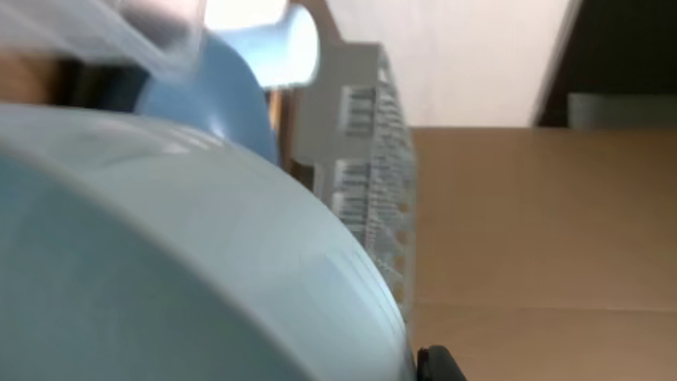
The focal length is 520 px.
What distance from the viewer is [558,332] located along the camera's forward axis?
3.407 ft

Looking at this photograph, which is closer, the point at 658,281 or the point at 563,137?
the point at 658,281

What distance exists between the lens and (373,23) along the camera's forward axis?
797 mm

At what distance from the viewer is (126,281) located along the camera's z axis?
12.1 cm

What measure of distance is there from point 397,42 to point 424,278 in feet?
1.739

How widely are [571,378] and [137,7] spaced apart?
1075mm

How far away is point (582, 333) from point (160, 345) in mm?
1087

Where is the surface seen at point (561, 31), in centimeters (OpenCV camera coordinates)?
(35.8, -25.6, 78.7)

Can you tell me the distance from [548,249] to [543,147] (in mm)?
234

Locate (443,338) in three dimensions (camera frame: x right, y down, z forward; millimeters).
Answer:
(228, 319, 1094)

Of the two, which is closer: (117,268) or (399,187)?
(117,268)

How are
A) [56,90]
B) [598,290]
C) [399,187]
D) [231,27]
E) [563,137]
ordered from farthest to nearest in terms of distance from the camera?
1. [563,137]
2. [598,290]
3. [399,187]
4. [231,27]
5. [56,90]

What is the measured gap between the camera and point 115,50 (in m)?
0.193

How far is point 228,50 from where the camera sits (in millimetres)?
348

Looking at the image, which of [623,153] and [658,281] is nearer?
[658,281]

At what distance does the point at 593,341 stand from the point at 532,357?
13.0 centimetres

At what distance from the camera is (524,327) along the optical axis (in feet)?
3.472

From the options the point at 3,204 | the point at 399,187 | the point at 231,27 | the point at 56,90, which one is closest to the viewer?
the point at 3,204

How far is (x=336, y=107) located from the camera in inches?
25.02

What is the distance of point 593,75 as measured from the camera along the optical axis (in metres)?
0.958

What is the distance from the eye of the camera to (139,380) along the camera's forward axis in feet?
0.434

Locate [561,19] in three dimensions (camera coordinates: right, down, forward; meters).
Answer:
(0.344, -0.264, 0.757)

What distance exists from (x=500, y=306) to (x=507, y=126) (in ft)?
1.349
